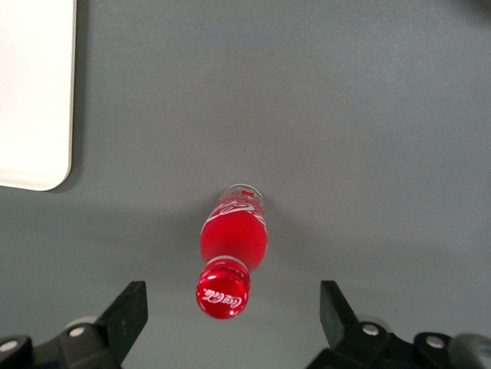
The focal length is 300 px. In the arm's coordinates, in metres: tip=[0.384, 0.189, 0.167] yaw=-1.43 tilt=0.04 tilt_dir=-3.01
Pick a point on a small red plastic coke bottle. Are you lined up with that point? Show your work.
Small red plastic coke bottle: at (234, 236)
Going straight down, the gripper lands at: (230, 286)
Offset right in the picture ≈ -0.001 m
Offset up in the picture ≈ 0.010 m
Picture right, in the arm's axes = (cos(yaw), sin(yaw)) = (cos(-1.43), sin(-1.43)) = (0.140, -0.990)
Picture up, in the arm's axes = (-sin(yaw), cos(yaw)) = (0.990, 0.140)
Move = offset right × picture right + offset up × picture up = -0.001 × (0.140, -0.990) + 0.010 × (0.990, 0.140) = (0.010, 0.002) m
Target = tip + move = (0.384, 0.189) + (0.010, 0.002) = (0.394, 0.191) m
Distance to move = √(0.010² + 0.002²) = 0.010 m
Lined up (within 0.02 m)? 0.010 < 0.02, so yes
